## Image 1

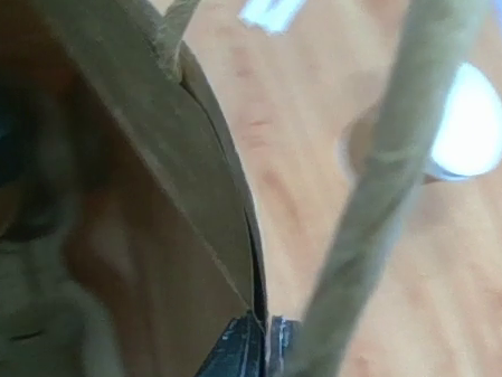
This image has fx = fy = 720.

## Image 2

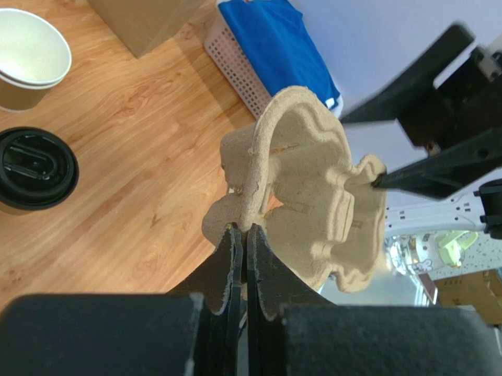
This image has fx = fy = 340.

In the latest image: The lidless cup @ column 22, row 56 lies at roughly 37.1 cm from the camera.
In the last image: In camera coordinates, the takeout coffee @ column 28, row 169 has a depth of 33.3 cm.
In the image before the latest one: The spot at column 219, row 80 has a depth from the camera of 55.5 cm.
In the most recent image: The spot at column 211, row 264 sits 9.8 cm from the camera.
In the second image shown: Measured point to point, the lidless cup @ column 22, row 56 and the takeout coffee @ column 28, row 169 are 13.6 cm apart.
